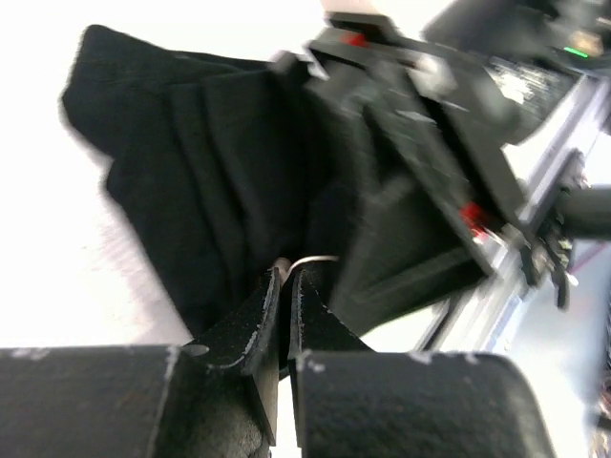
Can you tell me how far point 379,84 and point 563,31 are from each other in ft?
0.238

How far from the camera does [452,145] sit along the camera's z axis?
0.379ft

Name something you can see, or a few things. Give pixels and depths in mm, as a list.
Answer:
- underwear (191, 173): 154 mm

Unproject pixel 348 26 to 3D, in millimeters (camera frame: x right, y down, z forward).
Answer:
(15, -67, 120)

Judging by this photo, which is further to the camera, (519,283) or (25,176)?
(519,283)

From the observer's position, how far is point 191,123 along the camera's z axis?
15.3 centimetres

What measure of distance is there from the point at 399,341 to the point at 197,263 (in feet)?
0.538

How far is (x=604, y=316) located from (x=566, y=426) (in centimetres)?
22.0

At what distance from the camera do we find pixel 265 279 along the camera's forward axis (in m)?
0.129

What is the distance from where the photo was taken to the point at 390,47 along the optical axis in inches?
4.18

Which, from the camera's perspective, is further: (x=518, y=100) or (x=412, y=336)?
(x=412, y=336)

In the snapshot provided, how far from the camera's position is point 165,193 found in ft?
0.488

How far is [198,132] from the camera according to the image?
0.507 feet

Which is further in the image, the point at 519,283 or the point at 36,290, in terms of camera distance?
the point at 519,283

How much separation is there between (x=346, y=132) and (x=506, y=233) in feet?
0.250

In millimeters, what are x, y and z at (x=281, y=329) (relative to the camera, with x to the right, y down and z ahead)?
(-6, 25, 99)

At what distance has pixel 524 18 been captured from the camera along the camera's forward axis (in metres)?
0.120

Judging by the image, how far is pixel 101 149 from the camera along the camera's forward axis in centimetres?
13.2
